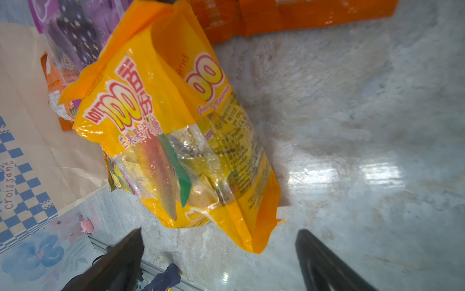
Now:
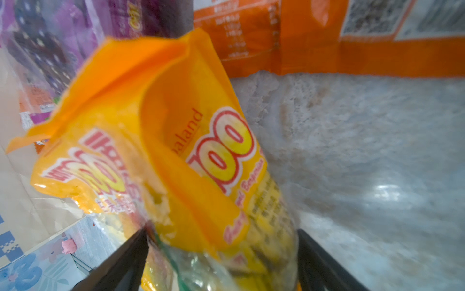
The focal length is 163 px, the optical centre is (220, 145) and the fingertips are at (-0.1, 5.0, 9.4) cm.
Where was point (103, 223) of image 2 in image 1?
[124, 161]
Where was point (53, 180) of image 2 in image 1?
[90, 122]
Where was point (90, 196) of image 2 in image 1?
[115, 135]
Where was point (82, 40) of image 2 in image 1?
[108, 19]
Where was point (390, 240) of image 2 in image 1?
[330, 153]
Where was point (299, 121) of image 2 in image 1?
[264, 72]
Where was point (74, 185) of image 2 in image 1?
[104, 126]
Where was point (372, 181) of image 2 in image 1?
[315, 109]
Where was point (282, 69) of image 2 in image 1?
[247, 31]
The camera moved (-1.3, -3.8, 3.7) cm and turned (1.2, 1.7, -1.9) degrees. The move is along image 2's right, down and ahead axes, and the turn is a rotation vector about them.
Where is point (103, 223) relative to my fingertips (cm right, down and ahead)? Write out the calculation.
Match in image 1: (124, 161)
Lens distortion: small
With the camera's turn undone = (124, 161) rotated by (-1.2, -1.7, 1.9) degrees = (117, 161)
Parallax in y = 161 - 223 = -62 px
Pixels from centre = 161 - 145 = 16 px
Depth = (focal length * move down - pixels from centre * move ahead) / parallax = (163 * (-3.8) - 16 * 3.7) / (-62) = (-619.4 - 59.2) / (-62) = -678.6 / (-62) = 10.9 cm
Right of the camera ≈ -7.8 cm
Down from the camera ≈ 4.9 cm
From the fingertips = (right, down, depth) - fingertips = (-7.8, 4.9, 10.9) - (-0.1, 5.0, 9.4) = (-7.7, -0.1, 1.5) cm
If I closed now, would that point be between the fingertips? no
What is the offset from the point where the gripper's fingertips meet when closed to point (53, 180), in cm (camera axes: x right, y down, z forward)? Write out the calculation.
Match in image 1: (90, 122)
Lens distortion: small, but non-square pixels can throw off triangulation
Estimated depth ≈ 9.2 cm
Right of the camera ≈ -9.4 cm
Down from the camera ≈ 1.8 cm
From the fingertips = (right, down, depth) - fingertips = (-9.4, 1.8, 9.2) - (-0.1, 5.0, 9.4) = (-9.3, -3.2, -0.2) cm
If I closed now, would that point be between the fingertips? no
